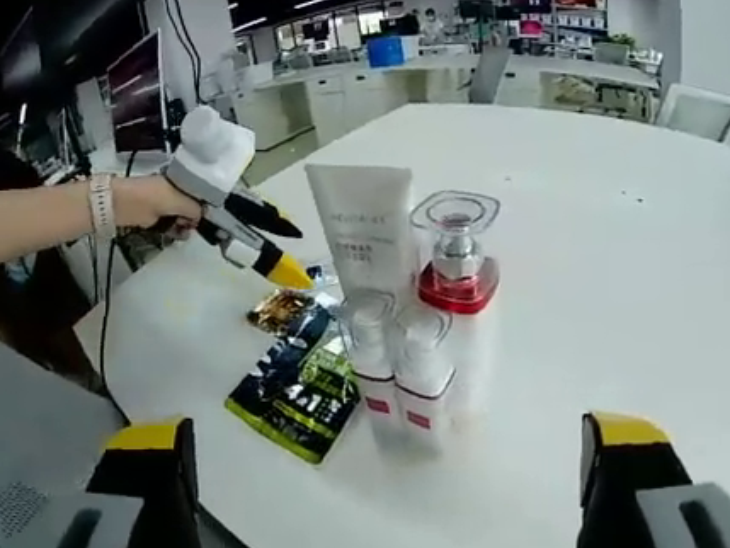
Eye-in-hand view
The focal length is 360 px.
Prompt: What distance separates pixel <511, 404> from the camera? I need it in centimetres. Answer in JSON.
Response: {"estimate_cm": 24.2}

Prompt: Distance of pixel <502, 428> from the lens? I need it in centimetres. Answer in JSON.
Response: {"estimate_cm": 22.9}

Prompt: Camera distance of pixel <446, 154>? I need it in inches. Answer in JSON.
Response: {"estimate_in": 26.6}

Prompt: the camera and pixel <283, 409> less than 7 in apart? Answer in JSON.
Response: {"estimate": false}

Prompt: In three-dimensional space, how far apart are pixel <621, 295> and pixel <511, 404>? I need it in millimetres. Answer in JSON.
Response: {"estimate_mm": 177}

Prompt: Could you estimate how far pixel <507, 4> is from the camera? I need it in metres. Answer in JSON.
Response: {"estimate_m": 3.440}

